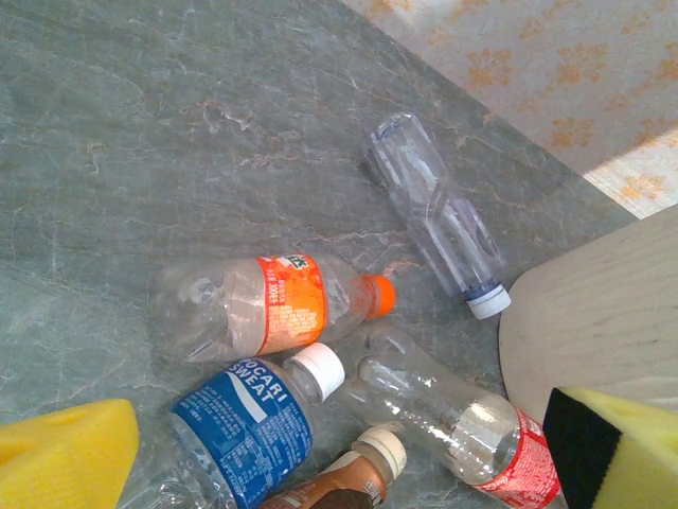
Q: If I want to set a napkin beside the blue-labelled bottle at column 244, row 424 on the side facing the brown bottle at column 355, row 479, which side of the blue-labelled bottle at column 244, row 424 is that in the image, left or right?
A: right
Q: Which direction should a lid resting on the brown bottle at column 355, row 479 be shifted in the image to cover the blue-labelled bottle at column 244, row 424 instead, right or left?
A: left
